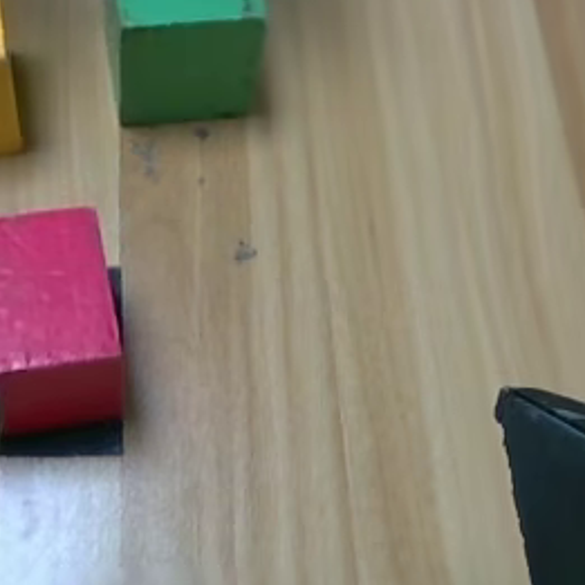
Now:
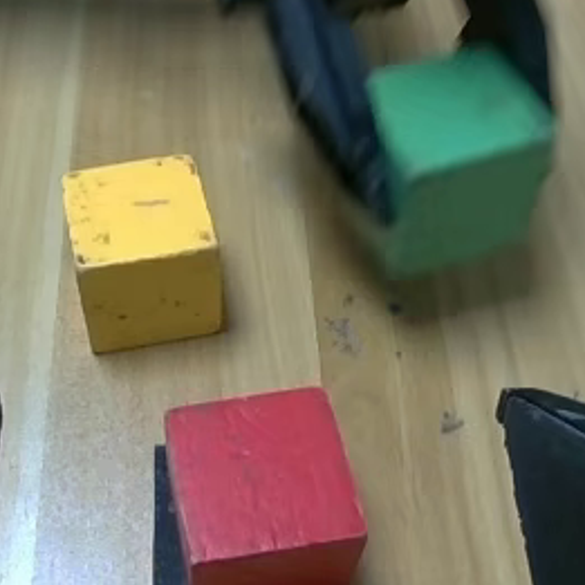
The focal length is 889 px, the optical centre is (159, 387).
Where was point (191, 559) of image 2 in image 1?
out of view
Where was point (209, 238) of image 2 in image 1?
out of view
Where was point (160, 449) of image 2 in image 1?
out of view
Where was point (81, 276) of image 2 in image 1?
out of view
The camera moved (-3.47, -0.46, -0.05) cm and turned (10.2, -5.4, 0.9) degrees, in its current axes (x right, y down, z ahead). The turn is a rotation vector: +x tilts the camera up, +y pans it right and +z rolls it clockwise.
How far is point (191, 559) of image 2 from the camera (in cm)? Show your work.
Match in image 1: out of view, so can't triangulate
Estimated depth ~ 19.2 cm
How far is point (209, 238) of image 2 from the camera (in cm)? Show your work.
Match in image 1: out of view, so can't triangulate
Estimated depth ~ 24.2 cm
